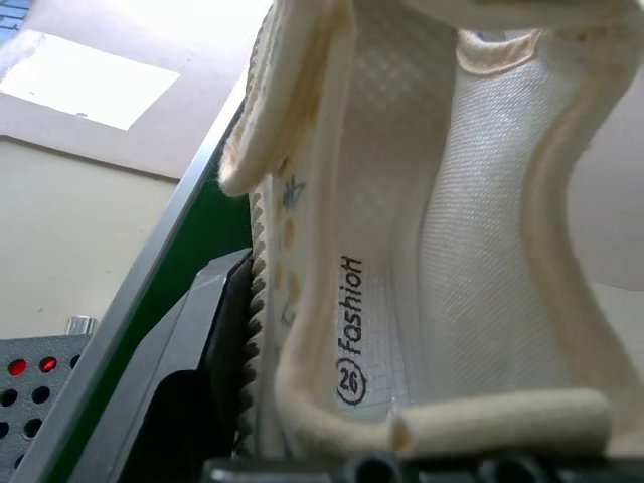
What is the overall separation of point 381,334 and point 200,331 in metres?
0.04

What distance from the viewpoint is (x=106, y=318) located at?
0.08 metres

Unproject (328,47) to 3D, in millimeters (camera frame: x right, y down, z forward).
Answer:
(1, -29, 60)

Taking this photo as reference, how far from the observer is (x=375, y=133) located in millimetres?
108

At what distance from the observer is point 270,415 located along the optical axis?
2.55 inches

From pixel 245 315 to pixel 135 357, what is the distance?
21 mm

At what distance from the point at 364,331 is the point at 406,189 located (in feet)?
0.13

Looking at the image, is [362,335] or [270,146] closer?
[270,146]

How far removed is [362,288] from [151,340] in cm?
5.2

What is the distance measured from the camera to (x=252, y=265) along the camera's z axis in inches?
3.37

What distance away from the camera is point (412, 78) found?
108 mm

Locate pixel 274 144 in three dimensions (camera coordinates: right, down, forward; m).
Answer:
(-0.008, -0.017, 0.068)

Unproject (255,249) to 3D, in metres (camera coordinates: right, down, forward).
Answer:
(-0.014, 0.002, 0.086)

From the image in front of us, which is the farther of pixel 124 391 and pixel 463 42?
pixel 463 42

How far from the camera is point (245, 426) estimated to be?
0.07 m

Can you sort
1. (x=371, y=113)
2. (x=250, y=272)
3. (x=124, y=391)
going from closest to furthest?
1. (x=124, y=391)
2. (x=250, y=272)
3. (x=371, y=113)

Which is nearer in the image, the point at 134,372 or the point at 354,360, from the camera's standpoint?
the point at 134,372

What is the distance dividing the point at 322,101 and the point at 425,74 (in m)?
0.06

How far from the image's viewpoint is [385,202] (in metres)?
0.11

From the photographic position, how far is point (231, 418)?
67 millimetres

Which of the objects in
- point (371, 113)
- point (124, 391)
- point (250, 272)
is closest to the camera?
point (124, 391)

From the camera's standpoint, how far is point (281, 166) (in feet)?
0.23
